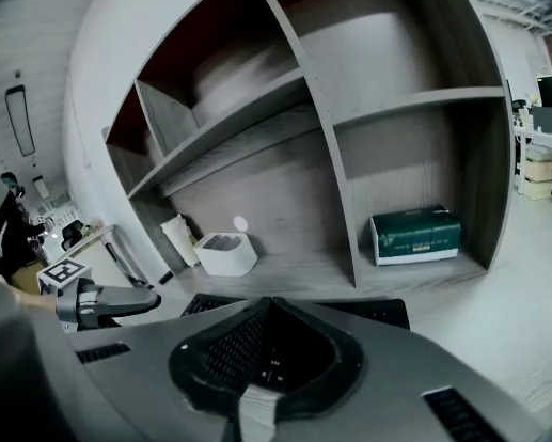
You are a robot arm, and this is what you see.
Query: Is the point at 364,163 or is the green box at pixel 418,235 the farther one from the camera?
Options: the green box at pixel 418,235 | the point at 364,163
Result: the point at 364,163
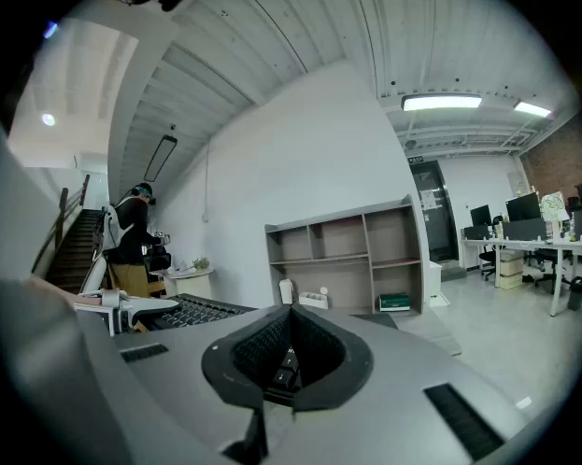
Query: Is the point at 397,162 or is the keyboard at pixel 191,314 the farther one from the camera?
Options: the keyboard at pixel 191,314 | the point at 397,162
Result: the point at 397,162
